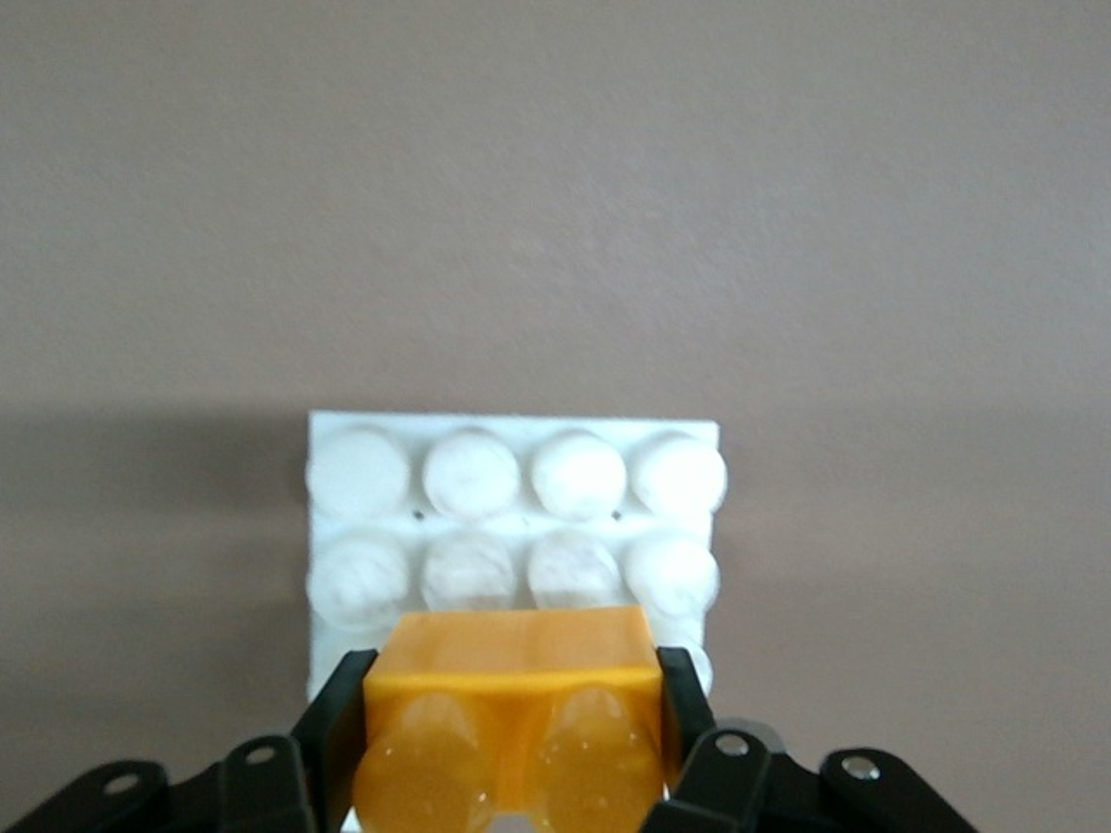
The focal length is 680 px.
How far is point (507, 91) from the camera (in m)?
0.200
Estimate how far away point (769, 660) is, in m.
0.238
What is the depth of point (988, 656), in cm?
25.2
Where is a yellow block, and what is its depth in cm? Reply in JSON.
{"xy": [504, 710], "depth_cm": 13.3}
